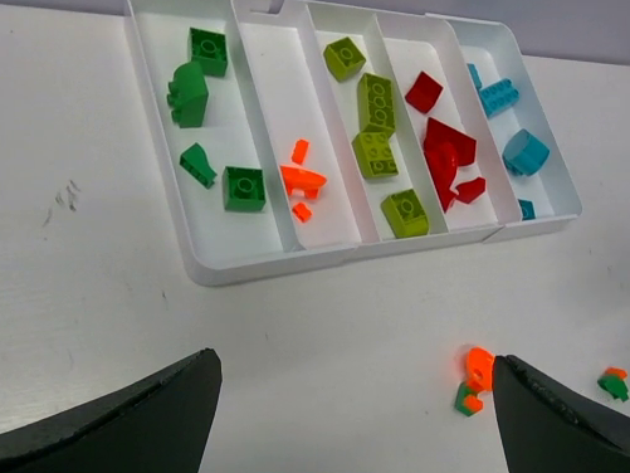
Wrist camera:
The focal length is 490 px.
With the dark green plastic brick at (187, 98) as the reference, is the orange plastic brick at (302, 146) to its left or right in the image?
[A] left
[B] right

B

Is the small dark green lego at (206, 45) on the right-hand or left-hand side of the orange plastic brick at (302, 146) in this picture?
[A] left
[B] right

A

Is the small dark green lego at (206, 45) narrow enough for the fingers, given they open to 0.023 meters?
[A] Yes
[B] No

B

Looking through the camera, how would the small dark green lego at (206, 45) have to move, left/right, up/down and forward/back, to end up at the white tray at (277, 98)?
[A] 0.057 meters left, then 0.034 meters up, then 0.036 meters forward
[B] 0.057 meters right, then 0.034 meters up, then 0.036 meters forward
[C] 0.057 meters right, then 0.034 meters down, then 0.036 meters forward
[D] 0.057 meters left, then 0.034 meters down, then 0.036 meters forward

C

